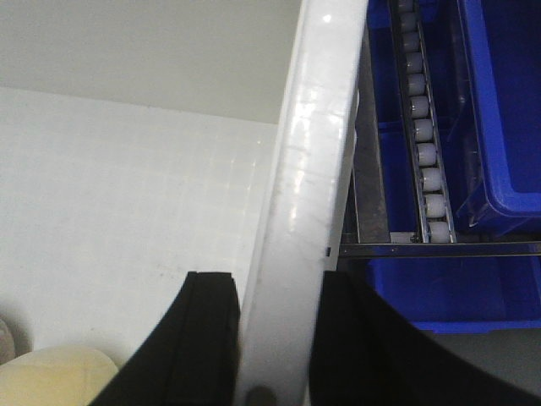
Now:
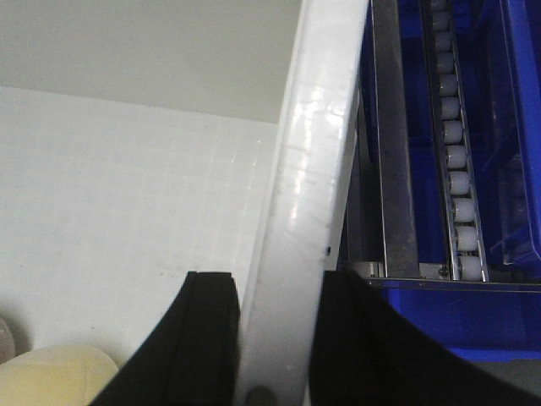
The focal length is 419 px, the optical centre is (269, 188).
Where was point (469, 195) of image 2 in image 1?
[436, 165]
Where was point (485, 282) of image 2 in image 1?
[453, 244]
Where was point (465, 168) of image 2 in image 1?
[432, 140]
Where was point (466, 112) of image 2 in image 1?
[431, 88]
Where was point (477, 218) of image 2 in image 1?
[444, 186]
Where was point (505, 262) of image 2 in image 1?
[470, 224]
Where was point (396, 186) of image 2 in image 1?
[366, 159]
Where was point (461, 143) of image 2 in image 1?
[428, 117]
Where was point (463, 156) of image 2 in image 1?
[430, 128]
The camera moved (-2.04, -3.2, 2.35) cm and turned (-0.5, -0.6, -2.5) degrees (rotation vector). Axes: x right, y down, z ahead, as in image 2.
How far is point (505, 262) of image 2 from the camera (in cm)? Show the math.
In image 1: (470, 224)
Lens distortion: small
Without the rotation = (470, 224) rotated by (0.5, 0.6, 2.5) degrees = (474, 229)
Disparity in y = 229 - 262 = -33 px
Pixels from centre = 229 - 188 = 41 px
Depth = (focal length * move down - pixels from centre * move ahead) / disparity = (419 * (-3.2) - 41 * 2.35) / (-33) = (-1340.8 - 96.35) / (-33) = -1437.15 / (-33) = 43.6 cm
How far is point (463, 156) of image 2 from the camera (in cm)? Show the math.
In image 1: (430, 128)
Lens distortion: small
Without the rotation = (430, 128) rotated by (0.5, 0.6, 2.5) degrees = (438, 131)
Disparity in x = 438 - 463 = -25 px
Pixels from centre = 438 - 269 = 169 px
Depth = (focal length * move right - pixels from centre * move ahead) / disparity = (419 * (-2.04) - 169 * 2.35) / (-25) = (-854.76 - 397.15) / (-25) = -1251.91 / (-25) = 50.1 cm
